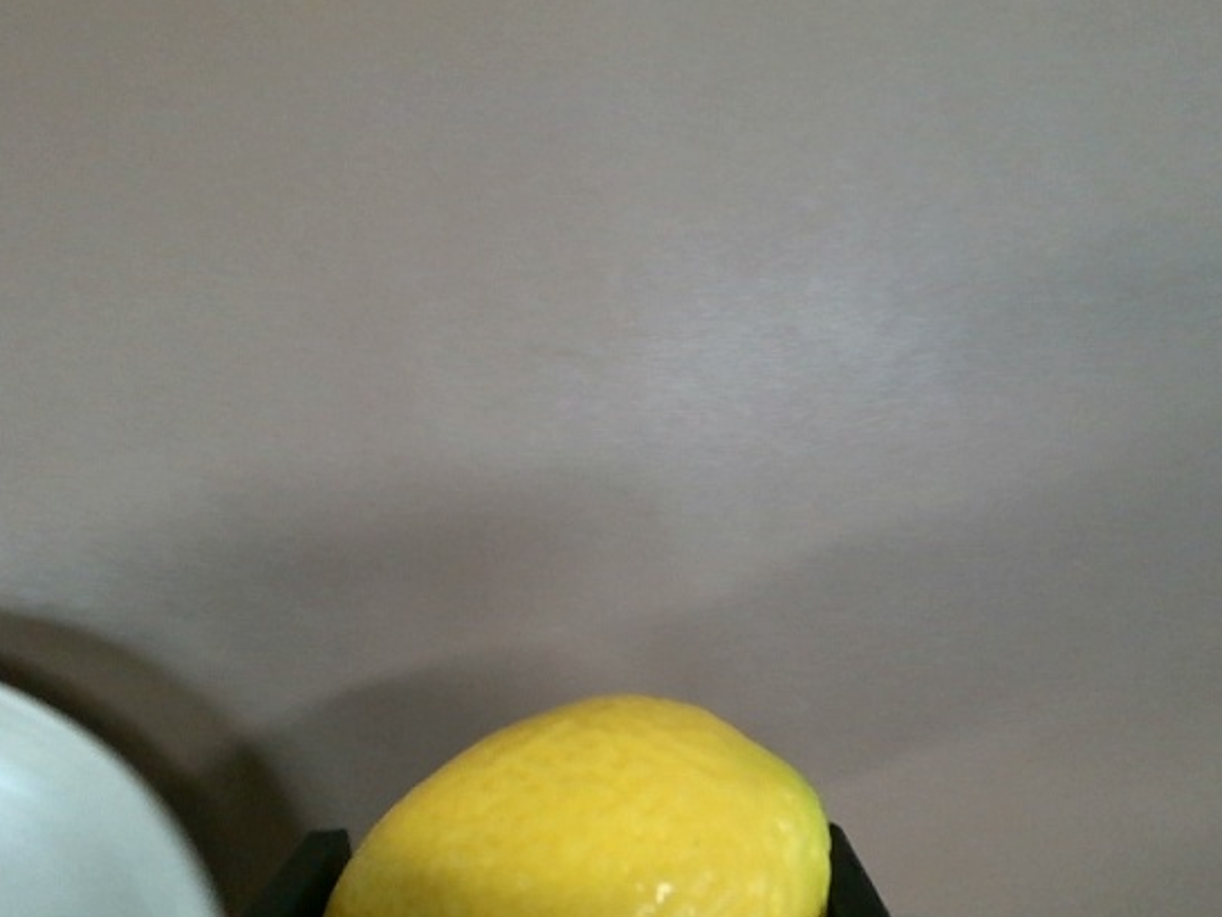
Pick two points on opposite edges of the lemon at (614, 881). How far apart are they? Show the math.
Real size ≈ 7.2 cm
Endpoints: (339, 881), (826, 881)
Apparent size = 826 - 339 = 487 px
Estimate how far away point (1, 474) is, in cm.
22.9
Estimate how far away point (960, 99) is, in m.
0.238
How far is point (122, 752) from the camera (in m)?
0.237
